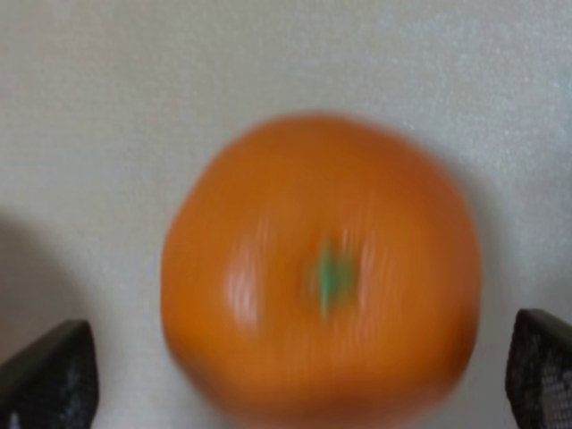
Compared with the spot at (291, 37), is the spot at (304, 398) closer to the camera?
Options: Yes | No
=> Yes
Compared with the spot at (249, 295), is the spot at (211, 83) closer to the camera?
Options: No | Yes
=> No
What is the depth value of the spot at (382, 33)?
Options: 3.3 in | 6.3 in
=> 6.3 in
What's the camera depth reading for the spot at (112, 400)?
Options: 3.2 in | 1.7 in | 0.9 in | 6.0 in
=> 6.0 in
From this vantage point, how far off is the spot at (111, 281)?
Options: 3.0 in | 6.0 in
=> 6.0 in
